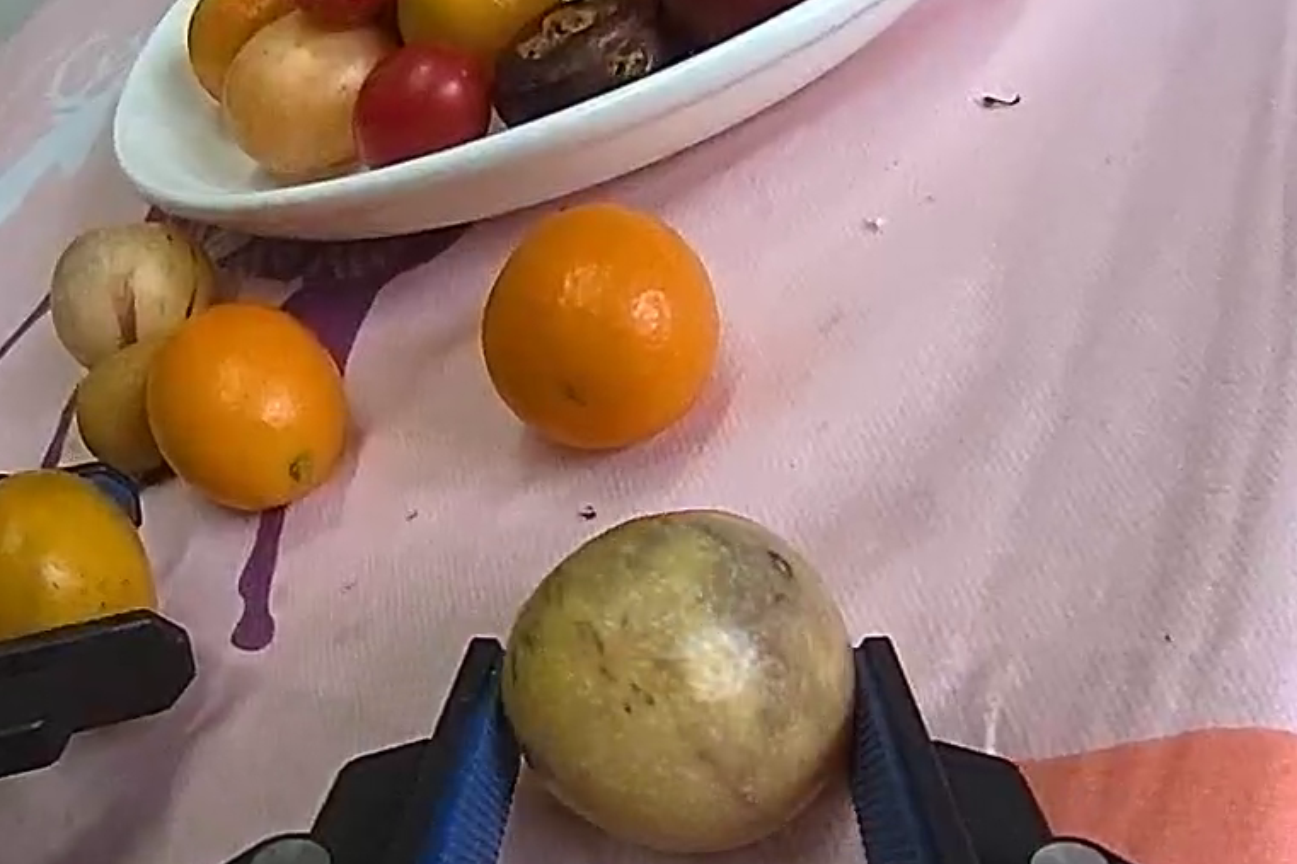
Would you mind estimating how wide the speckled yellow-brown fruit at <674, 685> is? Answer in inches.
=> 1.5 in
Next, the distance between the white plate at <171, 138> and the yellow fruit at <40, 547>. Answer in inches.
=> 6.0 in
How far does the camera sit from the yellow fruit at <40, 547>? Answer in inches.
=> 5.3 in
